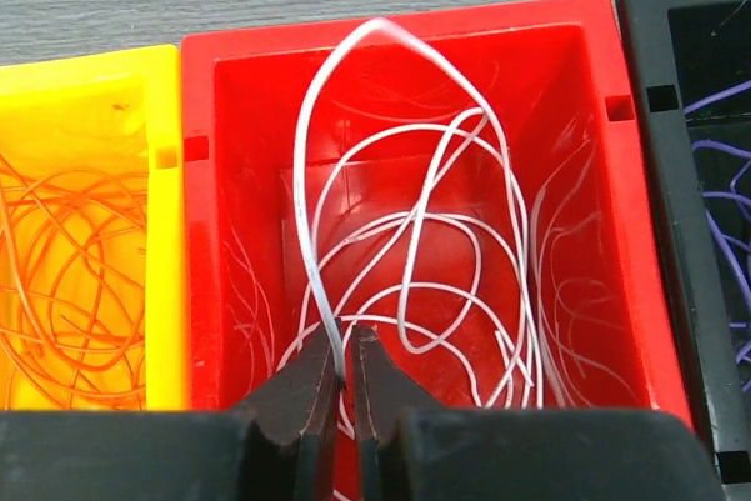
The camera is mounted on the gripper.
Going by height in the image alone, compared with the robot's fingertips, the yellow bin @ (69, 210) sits higher.
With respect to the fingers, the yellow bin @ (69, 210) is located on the left.
